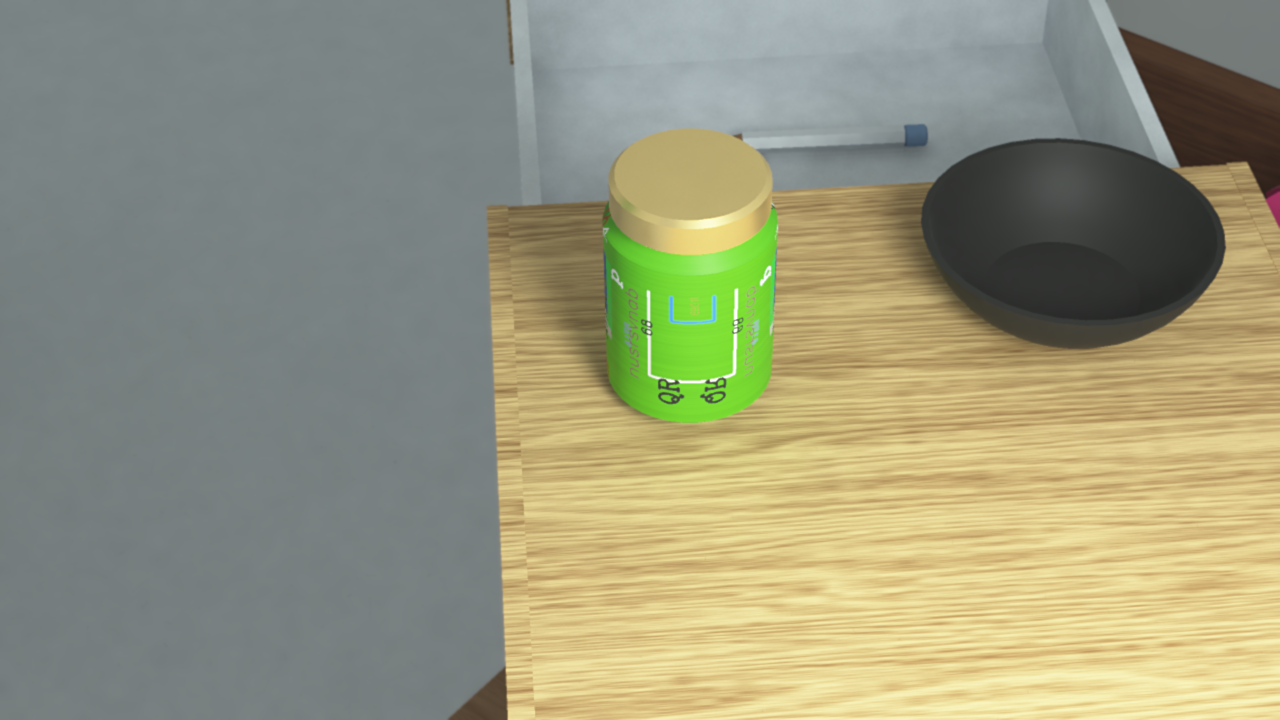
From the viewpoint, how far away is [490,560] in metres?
2.48

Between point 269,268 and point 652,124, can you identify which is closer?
point 652,124

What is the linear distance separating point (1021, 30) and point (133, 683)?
1550mm

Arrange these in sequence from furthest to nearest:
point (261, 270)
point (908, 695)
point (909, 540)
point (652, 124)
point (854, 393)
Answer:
point (261, 270)
point (652, 124)
point (854, 393)
point (909, 540)
point (908, 695)

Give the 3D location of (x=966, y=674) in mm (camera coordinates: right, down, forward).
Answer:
(105, 101, 680)

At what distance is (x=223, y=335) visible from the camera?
109.63 inches

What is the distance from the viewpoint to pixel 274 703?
7.637 feet

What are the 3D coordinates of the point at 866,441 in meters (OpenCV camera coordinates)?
(0.081, 0.029, 0.760)

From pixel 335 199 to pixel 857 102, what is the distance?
2.00 metres

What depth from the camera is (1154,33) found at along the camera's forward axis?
183.6 cm

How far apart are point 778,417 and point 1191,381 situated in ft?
0.51

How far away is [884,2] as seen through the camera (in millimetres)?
1091

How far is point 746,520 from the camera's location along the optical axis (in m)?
0.73

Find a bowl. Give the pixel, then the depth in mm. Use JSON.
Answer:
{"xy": [1071, 241], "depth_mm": 836}

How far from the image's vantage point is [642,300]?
0.73m

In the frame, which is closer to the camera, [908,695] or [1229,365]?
[908,695]

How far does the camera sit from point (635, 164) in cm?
72.7

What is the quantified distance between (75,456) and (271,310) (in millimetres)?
343
